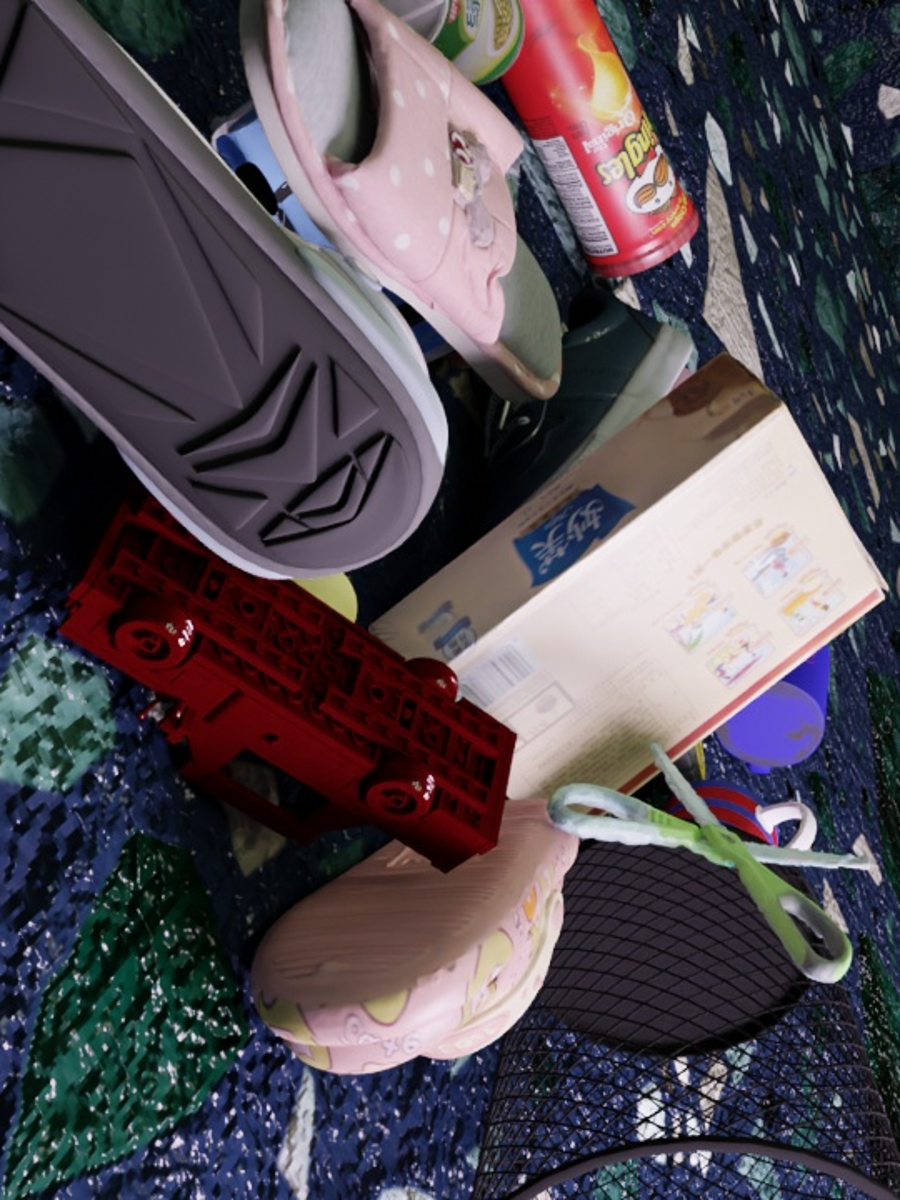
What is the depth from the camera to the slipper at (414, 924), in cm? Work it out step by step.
Edge pixels: (274, 1033), (579, 841)
True size across the view ≈ 14.0 cm
Size in pixels = √((579 - 274)² + (1033 - 841)²) = 360 px
Focal length ≈ 1530 px
Depth = focal length · true size / size in pixels = 1530 · 14.0 / 360 = 59.5 cm
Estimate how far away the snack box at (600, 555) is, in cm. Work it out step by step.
Edge pixels: (465, 699), (802, 437)
True size across the view ≈ 20.1 cm
Size in pixels = √((802 - 465)² + (699 - 437)²) = 427 px
Depth = focal length · true size / size in pixels = 1530 · 20.1 / 427 = 72.0 cm
